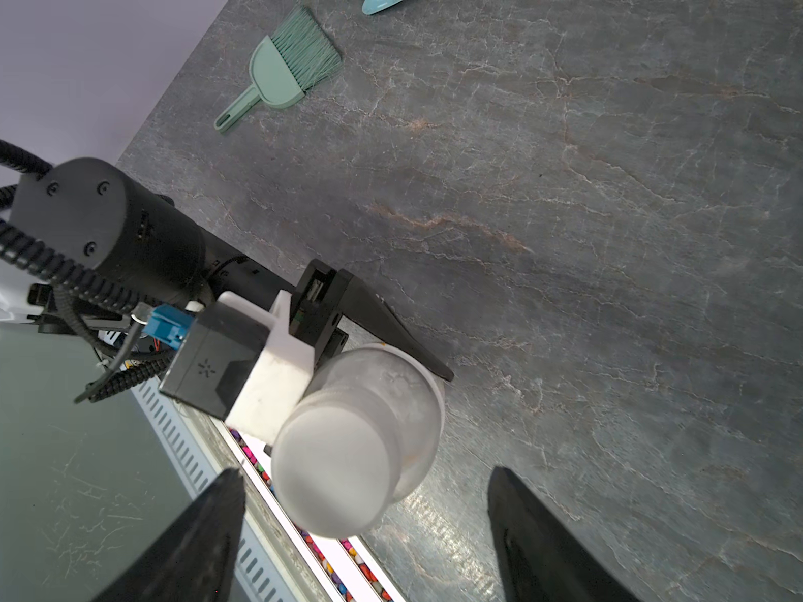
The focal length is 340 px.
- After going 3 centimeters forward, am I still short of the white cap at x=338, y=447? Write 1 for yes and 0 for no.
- 0
